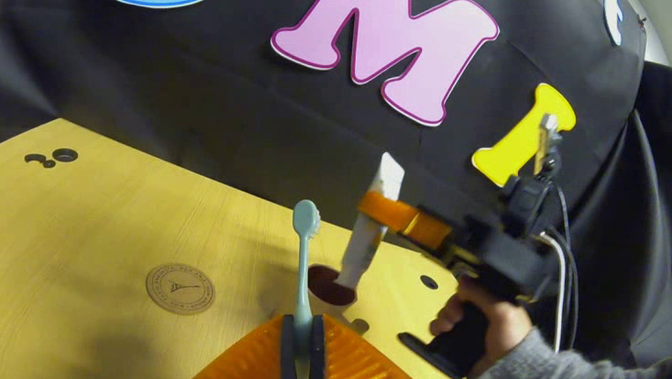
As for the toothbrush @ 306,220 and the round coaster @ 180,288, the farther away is the round coaster.
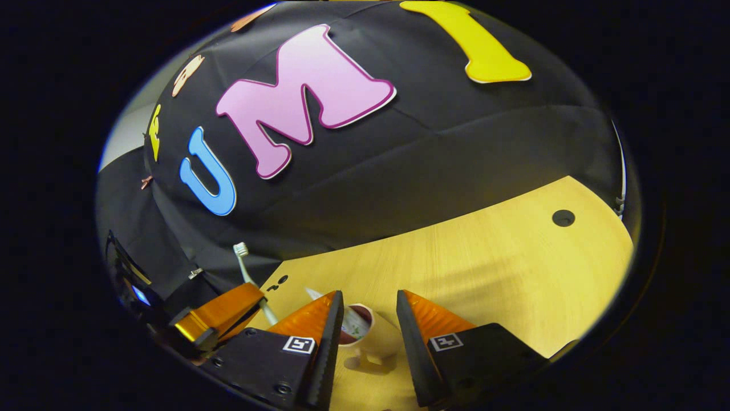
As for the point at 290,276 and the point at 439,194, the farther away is the point at 290,276.
